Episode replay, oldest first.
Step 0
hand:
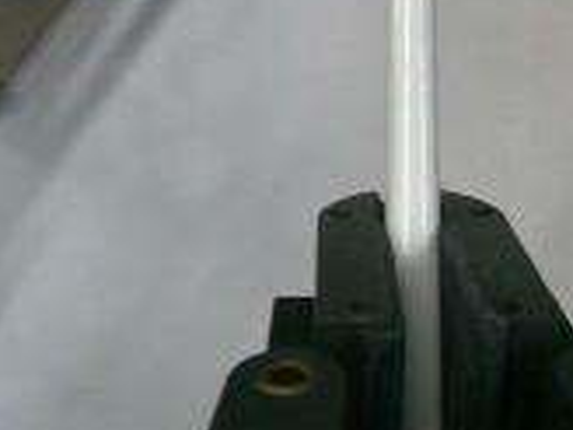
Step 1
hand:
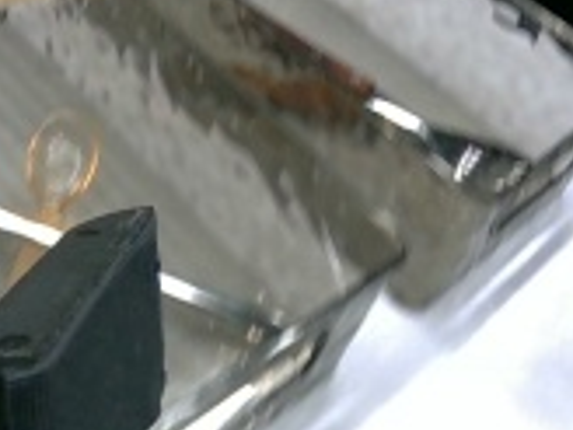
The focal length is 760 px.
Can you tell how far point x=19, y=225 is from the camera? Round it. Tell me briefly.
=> Approximately 30 centimetres.
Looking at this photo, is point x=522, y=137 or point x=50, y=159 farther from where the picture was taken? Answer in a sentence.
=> It would be point x=522, y=137.
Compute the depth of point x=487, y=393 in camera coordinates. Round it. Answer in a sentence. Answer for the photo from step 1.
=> That's 31 centimetres.
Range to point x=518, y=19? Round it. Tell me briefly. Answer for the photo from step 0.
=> Depth: 20 centimetres.
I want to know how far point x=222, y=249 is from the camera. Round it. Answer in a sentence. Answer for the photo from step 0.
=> I'd say 19 centimetres.
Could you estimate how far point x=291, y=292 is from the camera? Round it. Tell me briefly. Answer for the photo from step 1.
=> Roughly 30 centimetres from the viewpoint.
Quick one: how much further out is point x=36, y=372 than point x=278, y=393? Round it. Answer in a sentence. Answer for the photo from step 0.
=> Point x=36, y=372 sits 12 centimetres further back.
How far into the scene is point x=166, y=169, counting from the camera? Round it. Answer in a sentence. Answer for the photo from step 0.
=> The depth is 20 centimetres.
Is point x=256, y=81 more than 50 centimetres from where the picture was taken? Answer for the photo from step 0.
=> Nope.
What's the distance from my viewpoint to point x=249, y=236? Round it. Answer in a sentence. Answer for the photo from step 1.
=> It's about 31 centimetres away.
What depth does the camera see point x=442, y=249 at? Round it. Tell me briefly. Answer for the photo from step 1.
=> About 30 centimetres from the camera.
